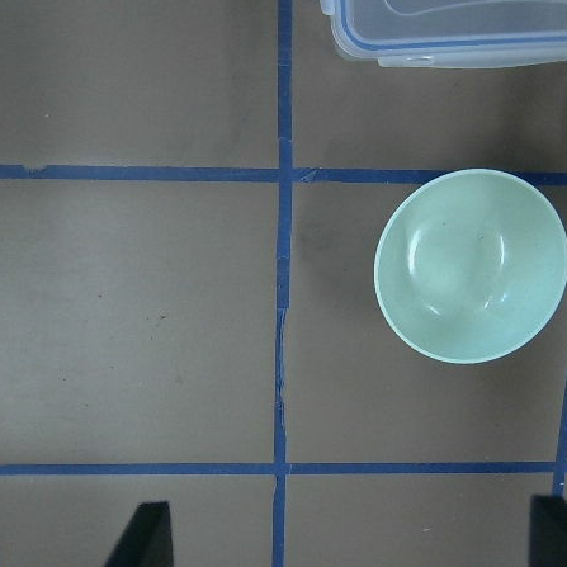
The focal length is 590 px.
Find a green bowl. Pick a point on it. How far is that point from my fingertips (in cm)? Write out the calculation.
Where the fingertips would meet: pixel (346, 511), depth: about 16.0 cm
Green bowl: pixel (471, 264), depth: about 45.2 cm
Ahead = object depth - fingertip depth = 45.2 - 16.0 = 29.2 cm
Right of the fingertips: about 11.7 cm
Down from the fingertips: about -8.4 cm
Straight-line distance = sqrt(ahead^2 + right^2 + down^2) = sqrt(29.2^2 + 11.7^2 + (-8.4)^2) = 32.6 cm
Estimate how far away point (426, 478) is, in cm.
50.0
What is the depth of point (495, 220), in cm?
43.9
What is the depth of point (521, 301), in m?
0.434
